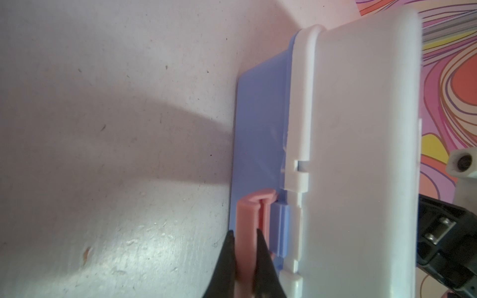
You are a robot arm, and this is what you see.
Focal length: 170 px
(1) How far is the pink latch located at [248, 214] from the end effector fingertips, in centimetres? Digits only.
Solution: 3.0
